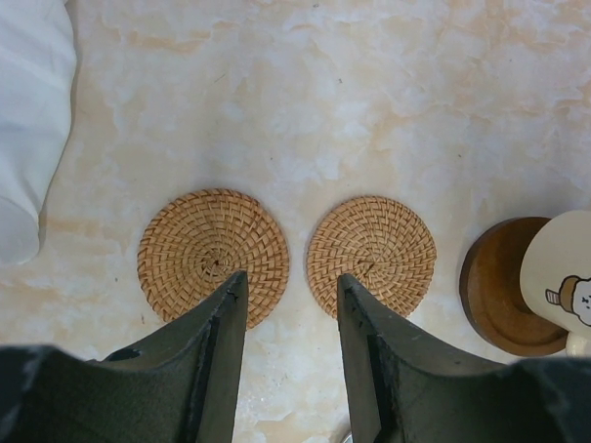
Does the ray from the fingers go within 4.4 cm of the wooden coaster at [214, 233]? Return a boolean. False
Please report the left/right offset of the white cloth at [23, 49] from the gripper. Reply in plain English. It comes to 17.7 cm left.
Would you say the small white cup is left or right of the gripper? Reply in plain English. My answer: right.
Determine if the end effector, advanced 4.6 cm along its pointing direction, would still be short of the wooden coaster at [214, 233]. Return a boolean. True
